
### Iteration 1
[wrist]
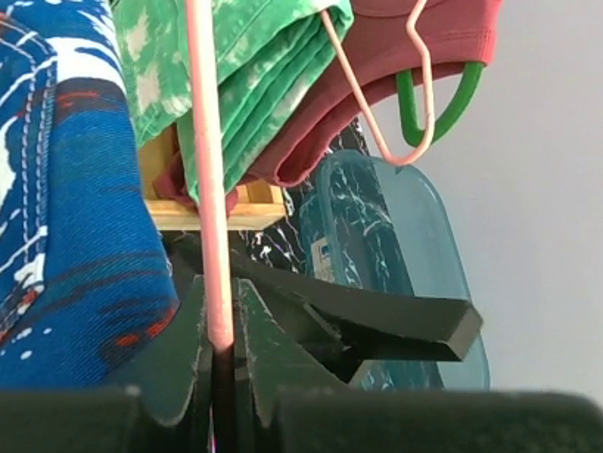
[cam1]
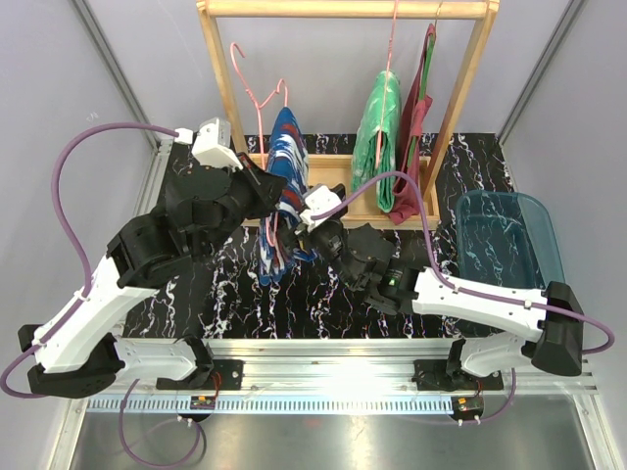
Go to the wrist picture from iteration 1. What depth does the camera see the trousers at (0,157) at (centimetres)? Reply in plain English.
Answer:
Maybe 16.6 cm.

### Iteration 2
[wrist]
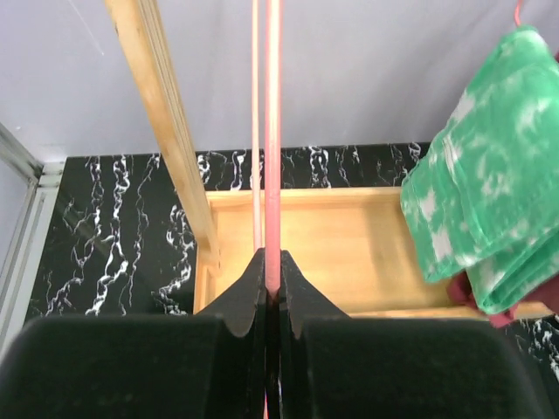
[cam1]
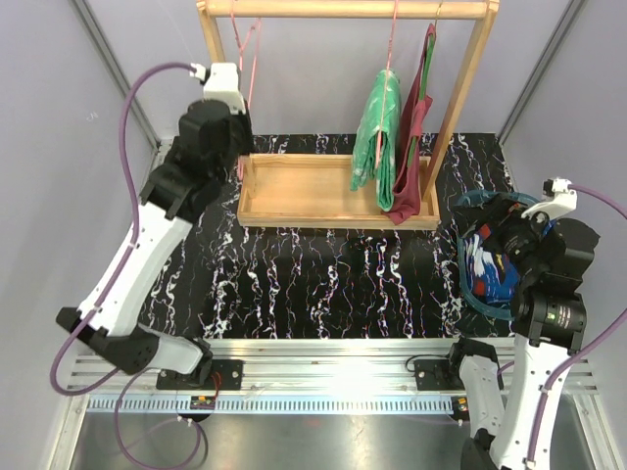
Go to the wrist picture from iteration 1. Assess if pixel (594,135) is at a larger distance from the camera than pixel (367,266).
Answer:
Nope
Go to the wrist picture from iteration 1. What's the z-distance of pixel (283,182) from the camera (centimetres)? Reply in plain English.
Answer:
Estimated at 49.0 cm.

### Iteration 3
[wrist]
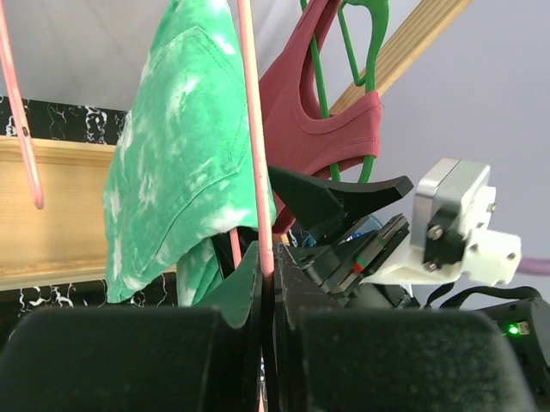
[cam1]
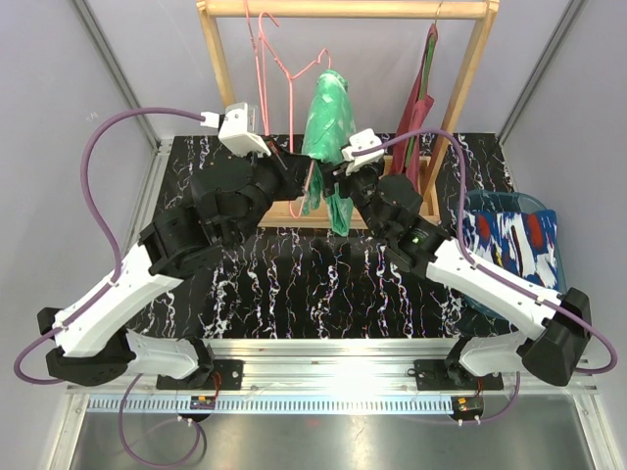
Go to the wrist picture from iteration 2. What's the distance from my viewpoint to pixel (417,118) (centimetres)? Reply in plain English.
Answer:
Roughly 67.9 cm from the viewpoint.
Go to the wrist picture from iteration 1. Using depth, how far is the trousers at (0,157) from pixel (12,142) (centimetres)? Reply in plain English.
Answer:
Just about 0.6 cm.
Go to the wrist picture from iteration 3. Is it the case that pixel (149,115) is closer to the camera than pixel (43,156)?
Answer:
Yep
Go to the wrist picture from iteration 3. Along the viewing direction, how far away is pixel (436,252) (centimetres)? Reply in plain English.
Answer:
The depth is 16.7 cm.
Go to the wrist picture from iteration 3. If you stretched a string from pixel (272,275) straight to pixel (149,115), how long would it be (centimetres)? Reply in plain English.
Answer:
Around 19.9 cm.
